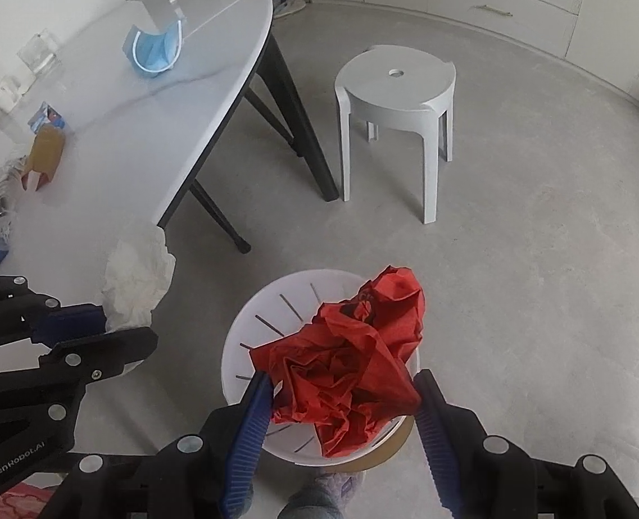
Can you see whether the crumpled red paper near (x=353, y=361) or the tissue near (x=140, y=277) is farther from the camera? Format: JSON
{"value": "tissue"}
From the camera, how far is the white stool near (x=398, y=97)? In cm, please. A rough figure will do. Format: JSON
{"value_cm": 70}
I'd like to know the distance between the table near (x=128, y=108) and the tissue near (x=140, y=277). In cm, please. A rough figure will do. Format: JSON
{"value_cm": 33}
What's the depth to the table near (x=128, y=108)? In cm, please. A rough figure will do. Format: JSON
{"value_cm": 36}
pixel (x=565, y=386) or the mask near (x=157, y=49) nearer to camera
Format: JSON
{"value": "mask near (x=157, y=49)"}
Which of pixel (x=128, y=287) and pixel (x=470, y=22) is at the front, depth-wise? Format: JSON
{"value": "pixel (x=128, y=287)"}
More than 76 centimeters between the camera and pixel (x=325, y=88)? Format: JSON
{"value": true}
